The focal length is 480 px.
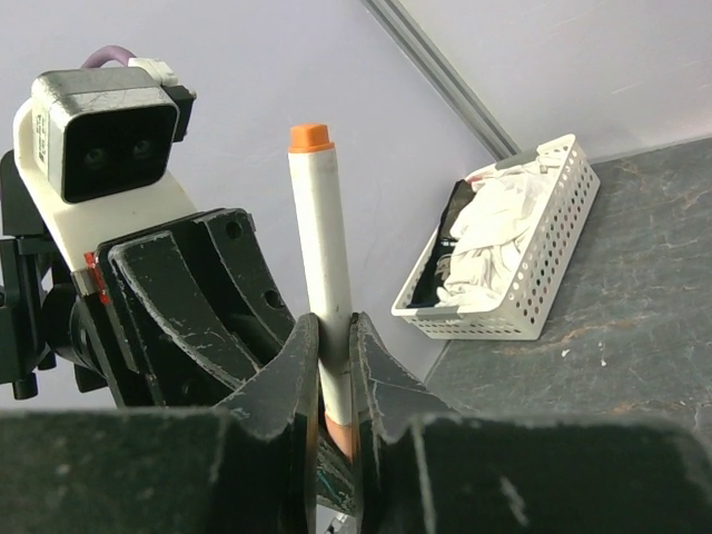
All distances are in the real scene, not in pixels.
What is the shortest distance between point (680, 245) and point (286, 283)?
0.463 meters

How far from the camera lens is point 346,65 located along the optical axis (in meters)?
0.706

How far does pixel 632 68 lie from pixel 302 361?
66.8cm

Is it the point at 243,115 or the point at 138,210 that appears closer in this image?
the point at 138,210

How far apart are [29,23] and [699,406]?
75.0 cm

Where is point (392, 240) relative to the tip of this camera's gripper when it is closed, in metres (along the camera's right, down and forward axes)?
(0.061, -0.057, 0.594)

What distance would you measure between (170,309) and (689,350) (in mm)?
453

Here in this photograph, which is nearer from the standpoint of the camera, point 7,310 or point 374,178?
point 7,310

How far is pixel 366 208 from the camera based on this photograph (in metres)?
0.722

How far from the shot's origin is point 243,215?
200 mm

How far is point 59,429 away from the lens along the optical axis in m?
0.033

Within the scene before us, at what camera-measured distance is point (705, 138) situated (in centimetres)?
61.2

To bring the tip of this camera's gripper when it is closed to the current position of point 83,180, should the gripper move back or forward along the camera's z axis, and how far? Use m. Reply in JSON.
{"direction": "forward", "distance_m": 0.025}

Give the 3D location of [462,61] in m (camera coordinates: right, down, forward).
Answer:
(0.162, -0.314, 0.739)

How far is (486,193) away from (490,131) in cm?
16.4

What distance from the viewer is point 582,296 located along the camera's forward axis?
1.858 feet

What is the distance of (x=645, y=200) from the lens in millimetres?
594

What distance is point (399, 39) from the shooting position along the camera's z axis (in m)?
0.737

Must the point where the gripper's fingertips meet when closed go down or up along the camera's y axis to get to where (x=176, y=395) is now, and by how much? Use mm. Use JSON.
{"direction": "down", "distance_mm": 31}

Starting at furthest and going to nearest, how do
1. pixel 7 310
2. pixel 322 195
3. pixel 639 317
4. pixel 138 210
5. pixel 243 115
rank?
1. pixel 243 115
2. pixel 639 317
3. pixel 7 310
4. pixel 138 210
5. pixel 322 195

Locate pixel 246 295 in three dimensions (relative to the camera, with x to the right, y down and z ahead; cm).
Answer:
(-4.3, 1.1, 18.7)

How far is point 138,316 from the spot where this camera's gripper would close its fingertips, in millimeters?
74

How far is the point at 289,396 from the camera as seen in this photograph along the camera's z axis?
8.4 centimetres

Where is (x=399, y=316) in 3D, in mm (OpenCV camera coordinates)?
(67, 76, 744)

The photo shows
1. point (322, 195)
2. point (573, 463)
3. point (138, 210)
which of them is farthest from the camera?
point (138, 210)

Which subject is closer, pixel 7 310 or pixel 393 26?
pixel 7 310

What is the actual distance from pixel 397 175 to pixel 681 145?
37.1cm
